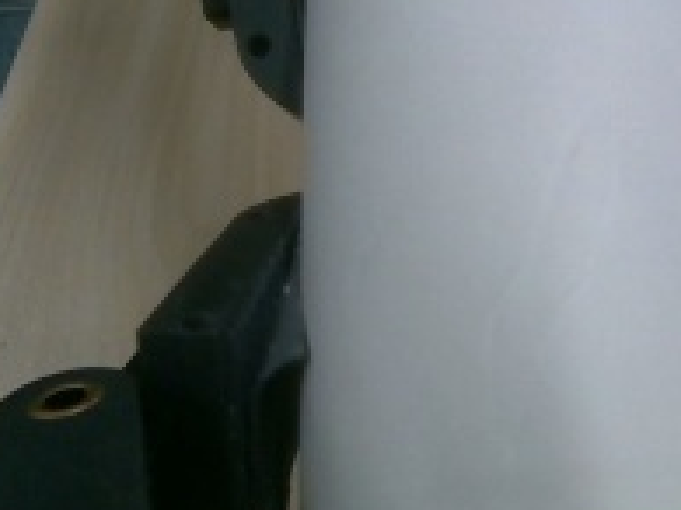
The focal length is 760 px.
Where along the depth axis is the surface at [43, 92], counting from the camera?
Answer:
23.9 centimeters
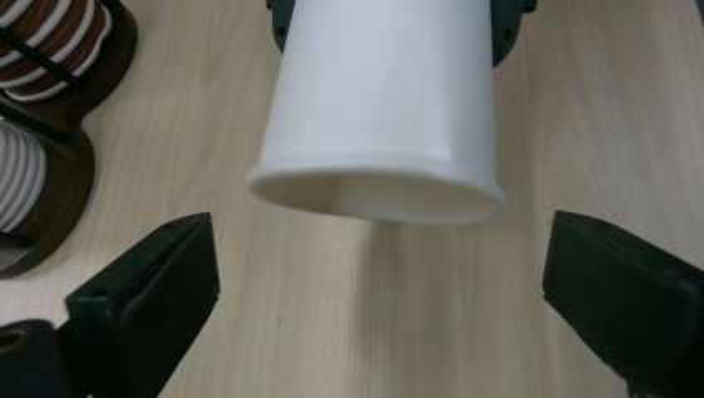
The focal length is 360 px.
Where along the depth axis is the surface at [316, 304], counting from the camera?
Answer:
16.2 centimeters
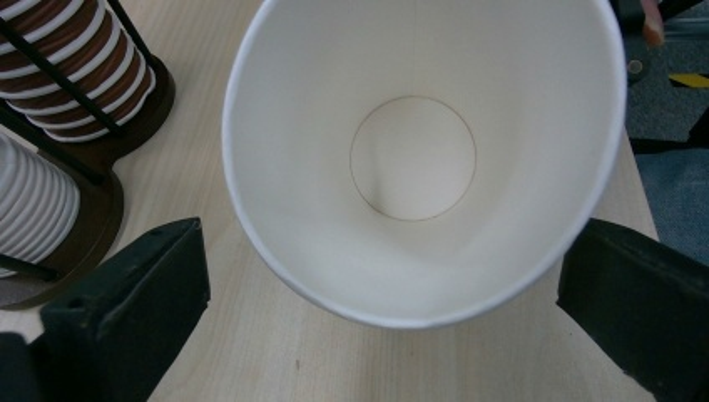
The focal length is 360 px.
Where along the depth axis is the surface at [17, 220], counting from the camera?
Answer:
19.3 centimeters
